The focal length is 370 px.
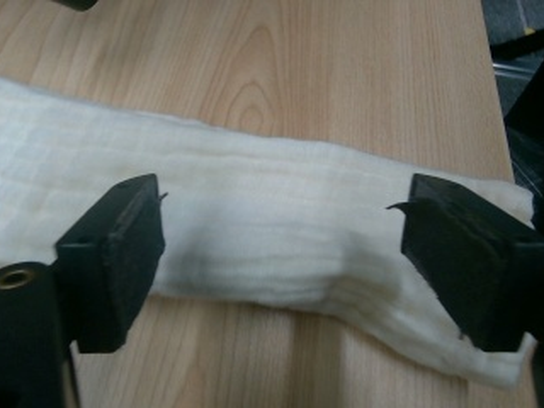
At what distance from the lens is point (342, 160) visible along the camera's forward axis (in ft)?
0.463

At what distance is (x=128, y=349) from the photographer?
11.9 cm

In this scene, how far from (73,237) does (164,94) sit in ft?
0.356

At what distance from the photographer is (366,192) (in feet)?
0.435

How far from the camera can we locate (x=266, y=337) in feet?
0.411

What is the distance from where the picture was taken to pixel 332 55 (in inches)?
7.11

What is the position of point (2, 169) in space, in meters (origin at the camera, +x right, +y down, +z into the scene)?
(-0.099, -0.013, 0.130)

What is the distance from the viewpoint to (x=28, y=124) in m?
0.137

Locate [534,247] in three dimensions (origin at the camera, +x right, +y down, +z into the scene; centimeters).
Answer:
(4.7, 0.8, 6.8)

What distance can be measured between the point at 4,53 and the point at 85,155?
0.257 ft

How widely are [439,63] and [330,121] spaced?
0.228ft

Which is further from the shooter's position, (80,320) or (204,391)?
(204,391)

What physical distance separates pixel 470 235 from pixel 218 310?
8.3cm

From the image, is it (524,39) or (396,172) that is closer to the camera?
(396,172)

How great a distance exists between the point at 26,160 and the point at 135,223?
83 mm

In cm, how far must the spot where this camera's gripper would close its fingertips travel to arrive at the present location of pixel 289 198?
2.5

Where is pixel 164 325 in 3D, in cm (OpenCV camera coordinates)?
(-3.7, 4.1, 12.3)

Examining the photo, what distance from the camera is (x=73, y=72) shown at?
0.162m

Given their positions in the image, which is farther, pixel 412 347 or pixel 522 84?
pixel 522 84

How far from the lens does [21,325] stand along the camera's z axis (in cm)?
5.6

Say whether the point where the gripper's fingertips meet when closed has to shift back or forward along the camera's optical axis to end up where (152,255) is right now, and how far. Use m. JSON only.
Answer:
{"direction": "back", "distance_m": 0.021}

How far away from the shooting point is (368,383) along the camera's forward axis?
123 millimetres

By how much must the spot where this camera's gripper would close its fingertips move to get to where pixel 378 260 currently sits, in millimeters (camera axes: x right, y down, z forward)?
(32, 18, 20)

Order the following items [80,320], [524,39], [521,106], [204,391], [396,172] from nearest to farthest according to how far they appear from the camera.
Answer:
1. [80,320]
2. [204,391]
3. [396,172]
4. [521,106]
5. [524,39]

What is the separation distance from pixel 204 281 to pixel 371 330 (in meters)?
0.060

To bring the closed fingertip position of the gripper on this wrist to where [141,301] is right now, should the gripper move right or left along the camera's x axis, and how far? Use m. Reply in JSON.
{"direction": "left", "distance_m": 0.035}

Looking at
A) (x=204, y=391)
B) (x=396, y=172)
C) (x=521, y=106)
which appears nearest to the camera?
(x=204, y=391)
